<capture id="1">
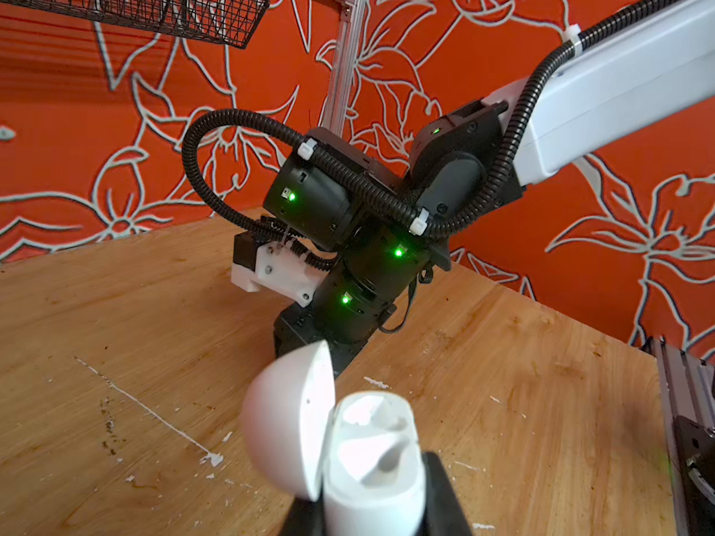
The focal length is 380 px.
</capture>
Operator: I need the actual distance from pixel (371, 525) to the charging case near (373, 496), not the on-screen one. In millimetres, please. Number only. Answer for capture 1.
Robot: 4
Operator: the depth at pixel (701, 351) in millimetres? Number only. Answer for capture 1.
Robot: 620
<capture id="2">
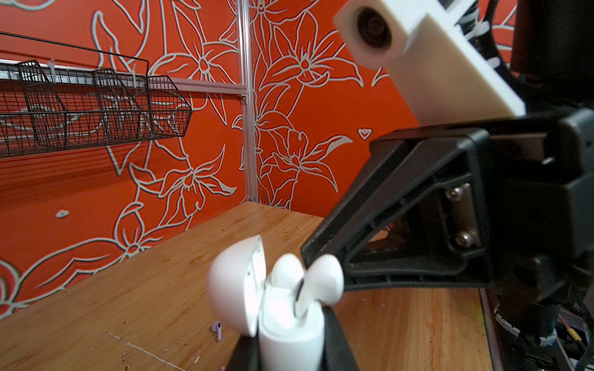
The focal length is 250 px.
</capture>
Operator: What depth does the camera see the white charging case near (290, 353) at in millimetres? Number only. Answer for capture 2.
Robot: 69
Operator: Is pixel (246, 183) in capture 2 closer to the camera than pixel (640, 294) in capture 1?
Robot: No.
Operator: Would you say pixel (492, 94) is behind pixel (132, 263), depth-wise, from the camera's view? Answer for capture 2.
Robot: No.
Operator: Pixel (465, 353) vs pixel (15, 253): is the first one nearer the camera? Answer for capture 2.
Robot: Yes.
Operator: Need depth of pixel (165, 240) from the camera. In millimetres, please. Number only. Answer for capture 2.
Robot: 668
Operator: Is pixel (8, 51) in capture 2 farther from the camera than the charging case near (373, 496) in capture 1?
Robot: Yes.
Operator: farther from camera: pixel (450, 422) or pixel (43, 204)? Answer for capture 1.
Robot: pixel (43, 204)
